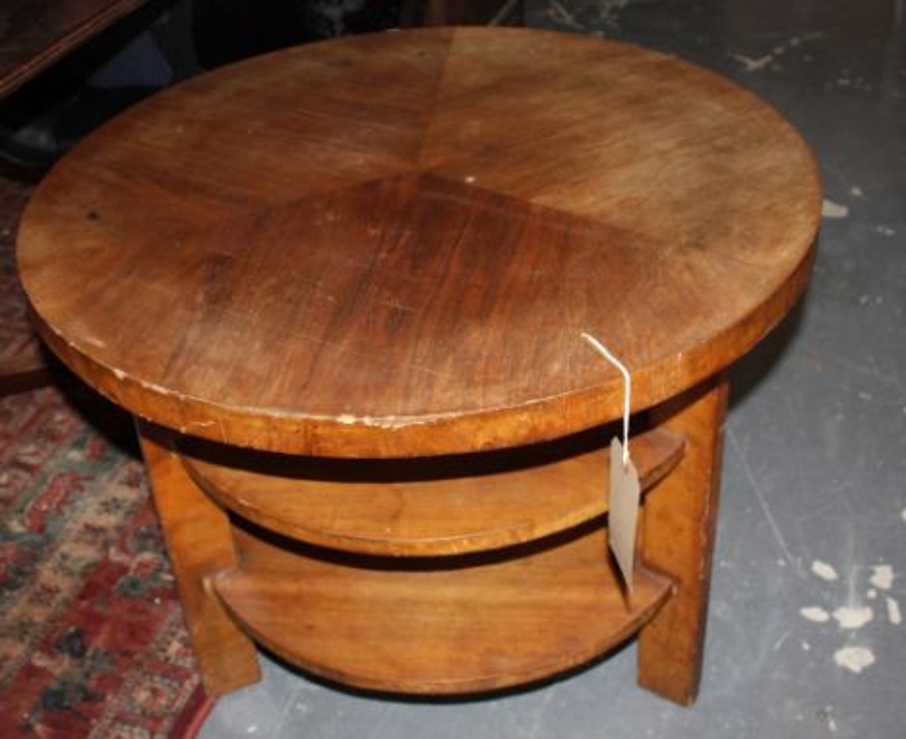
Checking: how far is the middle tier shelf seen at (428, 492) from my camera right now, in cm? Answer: Approx. 160.7 cm
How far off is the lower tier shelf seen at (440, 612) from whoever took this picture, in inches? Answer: Approx. 68.0 in
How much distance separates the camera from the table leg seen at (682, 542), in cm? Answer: Approx. 168.9 cm
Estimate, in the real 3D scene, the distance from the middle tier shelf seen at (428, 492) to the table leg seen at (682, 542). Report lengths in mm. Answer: Approx. 242 mm
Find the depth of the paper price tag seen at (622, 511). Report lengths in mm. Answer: Approx. 1489 mm
